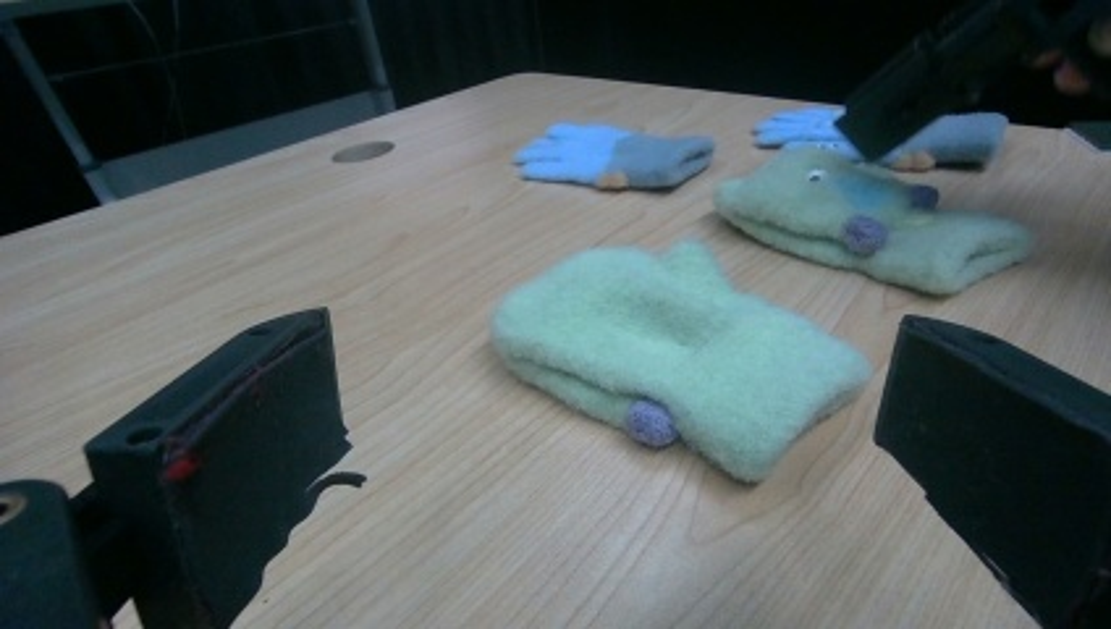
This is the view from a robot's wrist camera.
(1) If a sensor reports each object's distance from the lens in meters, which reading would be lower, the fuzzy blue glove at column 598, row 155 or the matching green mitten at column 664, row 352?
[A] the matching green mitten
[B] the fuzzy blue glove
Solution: [A] the matching green mitten
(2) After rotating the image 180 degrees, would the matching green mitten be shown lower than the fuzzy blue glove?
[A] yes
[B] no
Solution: [B] no
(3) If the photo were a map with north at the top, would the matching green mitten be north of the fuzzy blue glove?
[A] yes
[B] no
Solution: [B] no
